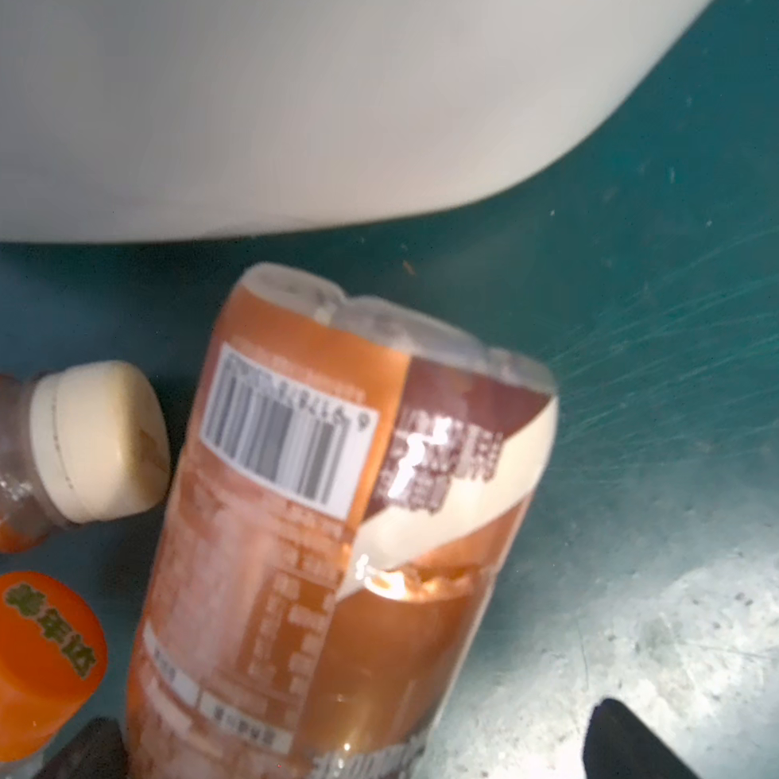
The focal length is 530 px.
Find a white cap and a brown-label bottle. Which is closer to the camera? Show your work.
White cap: at (95, 412), depth ≈ 10.6 cm
Brown-label bottle: at (370, 435), depth ≈ 6.6 cm
Compare the depths: 6.6 < 10.6
Closer: brown-label bottle
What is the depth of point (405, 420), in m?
0.066
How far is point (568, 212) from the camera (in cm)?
12.5
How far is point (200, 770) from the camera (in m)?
0.077
